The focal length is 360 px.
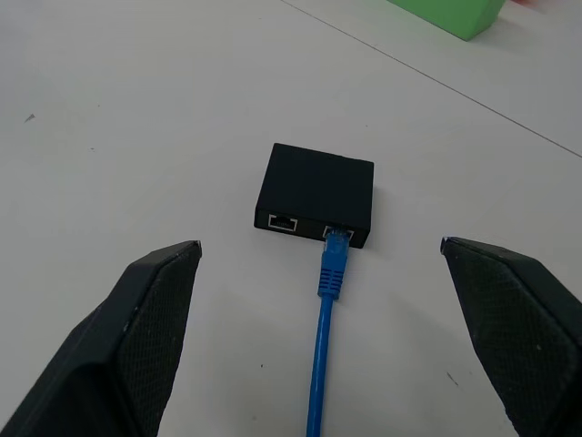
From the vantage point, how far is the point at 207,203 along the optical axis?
0.575 ft

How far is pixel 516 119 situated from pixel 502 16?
0.535 ft

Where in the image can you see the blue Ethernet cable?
(326, 339)

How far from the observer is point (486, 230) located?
0.18 metres

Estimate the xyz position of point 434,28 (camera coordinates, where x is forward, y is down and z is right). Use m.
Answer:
(0.313, -0.167, 0.130)

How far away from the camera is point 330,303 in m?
0.15

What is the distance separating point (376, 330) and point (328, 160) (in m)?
0.08

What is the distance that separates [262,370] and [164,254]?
6.9 cm

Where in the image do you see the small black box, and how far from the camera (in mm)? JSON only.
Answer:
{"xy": [316, 194], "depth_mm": 164}

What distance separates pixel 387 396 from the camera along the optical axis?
0.429 feet

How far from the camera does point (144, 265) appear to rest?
0.247 feet

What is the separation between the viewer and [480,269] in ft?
0.27

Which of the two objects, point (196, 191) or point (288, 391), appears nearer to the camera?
point (288, 391)

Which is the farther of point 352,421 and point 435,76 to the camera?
point 435,76

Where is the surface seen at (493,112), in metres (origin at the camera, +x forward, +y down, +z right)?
(0.250, -0.074, 0.146)

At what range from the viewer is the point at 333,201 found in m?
0.16

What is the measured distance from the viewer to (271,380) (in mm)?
130

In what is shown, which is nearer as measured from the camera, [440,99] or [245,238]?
[245,238]

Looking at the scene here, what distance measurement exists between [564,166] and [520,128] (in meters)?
0.04
